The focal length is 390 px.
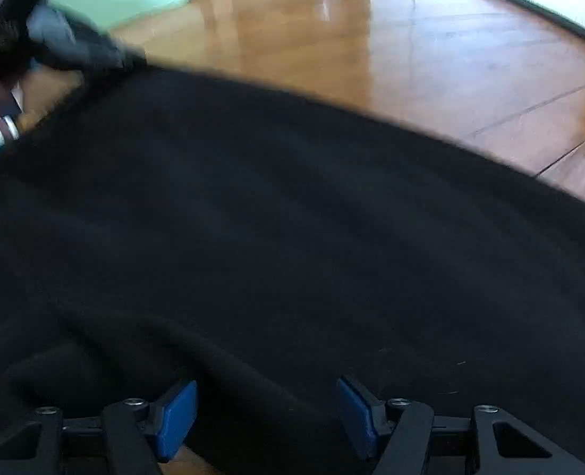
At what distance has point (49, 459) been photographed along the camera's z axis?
0.186ft

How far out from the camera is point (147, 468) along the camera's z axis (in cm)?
5.9

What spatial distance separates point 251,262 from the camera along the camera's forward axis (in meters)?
0.204

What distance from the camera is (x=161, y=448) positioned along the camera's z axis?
0.259 ft

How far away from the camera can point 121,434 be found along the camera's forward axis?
70 millimetres

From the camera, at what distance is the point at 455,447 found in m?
0.081
